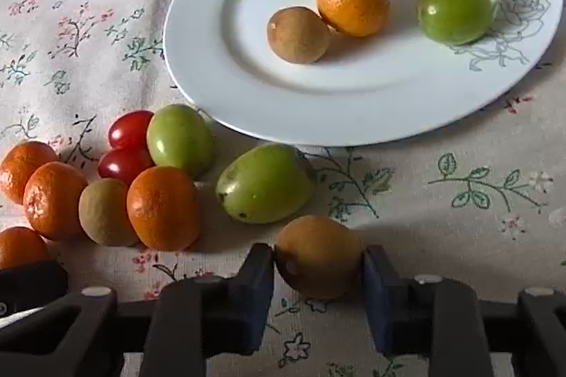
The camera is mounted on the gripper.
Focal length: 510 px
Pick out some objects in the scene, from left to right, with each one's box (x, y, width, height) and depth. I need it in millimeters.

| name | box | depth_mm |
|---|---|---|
| small orange fruit | [23, 161, 64, 79] | 190 |
| green oval fruit | [78, 179, 59, 68] | 185 |
| red cherry tomato | [98, 148, 56, 37] | 208 |
| red cherry tomato | [108, 110, 45, 39] | 220 |
| small orange fruit | [126, 165, 74, 87] | 175 |
| green oval fruit | [146, 104, 69, 75] | 202 |
| green oval fruit | [216, 144, 99, 80] | 176 |

